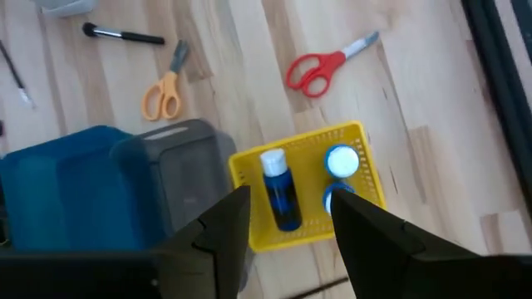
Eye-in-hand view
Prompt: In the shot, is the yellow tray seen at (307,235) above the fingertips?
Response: No.

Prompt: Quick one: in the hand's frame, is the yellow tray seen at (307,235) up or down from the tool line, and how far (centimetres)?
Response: Move the gripper 13.7cm down.

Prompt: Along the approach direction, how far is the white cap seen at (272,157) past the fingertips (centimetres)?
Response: About 17.8cm, forward only.

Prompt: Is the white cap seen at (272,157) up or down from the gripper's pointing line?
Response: The gripper should go down.

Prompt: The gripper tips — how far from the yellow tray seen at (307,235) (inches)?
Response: The yellow tray seen at (307,235) is 8.1in away.

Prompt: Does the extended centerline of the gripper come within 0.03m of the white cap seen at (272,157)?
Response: no

